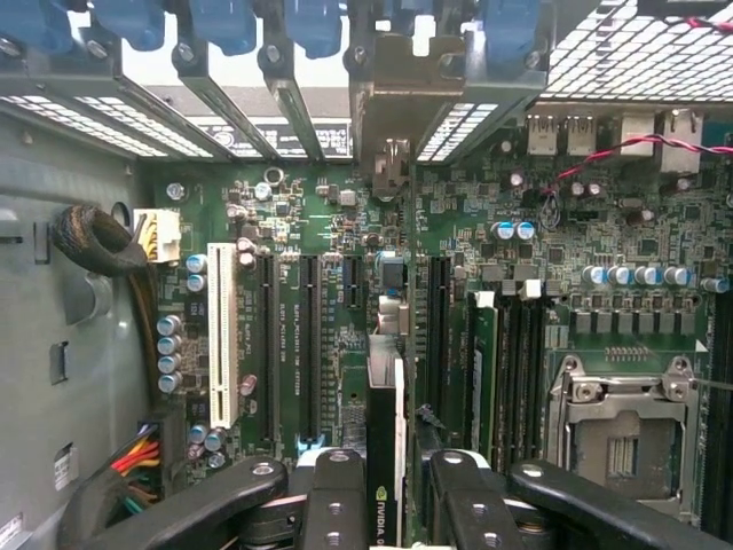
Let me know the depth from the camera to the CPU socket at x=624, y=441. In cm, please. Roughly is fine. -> It's about 22 centimetres away.
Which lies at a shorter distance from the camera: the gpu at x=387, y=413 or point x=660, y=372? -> The gpu at x=387, y=413 is nearer the lens.
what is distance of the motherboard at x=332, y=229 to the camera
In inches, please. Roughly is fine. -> Approximately 9 inches.
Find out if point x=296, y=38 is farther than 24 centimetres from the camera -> no
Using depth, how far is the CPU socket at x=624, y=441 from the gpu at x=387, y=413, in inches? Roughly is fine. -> Around 7 inches, point to point.
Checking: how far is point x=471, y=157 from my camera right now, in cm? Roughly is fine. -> Looks like 21 centimetres.
